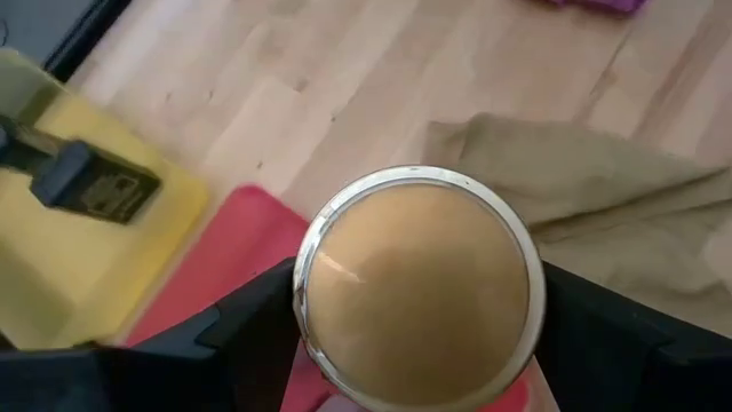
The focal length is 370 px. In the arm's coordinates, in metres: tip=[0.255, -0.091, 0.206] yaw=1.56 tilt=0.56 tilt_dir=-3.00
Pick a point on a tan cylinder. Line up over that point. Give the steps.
Tan cylinder: at (418, 285)
Going straight down, the gripper lands at: (403, 274)
Error right in the image ~ 0.004 m
Error up in the image ~ -0.004 m
Image right, in the arm's axes = (cos(yaw), sin(yaw)) = (cos(1.56), sin(1.56)) = (0.011, 1.000)
Image up, in the arm's axes = (-sin(yaw), cos(yaw)) = (-1.000, 0.011)
Move = error right * image right + error up * image up = 0.004 * (0.011, 1.000) + (-0.004) * (-1.000, 0.011) = (0.004, 0.004) m
Goal = tip + move = (0.255, -0.091) + (0.004, 0.004) = (0.259, -0.087) m
Distance to move = sqrt(0.004**2 + 0.004**2) = 0.006 m
Already lined up (within 0.02 m)? 0.006 < 0.02, so yes
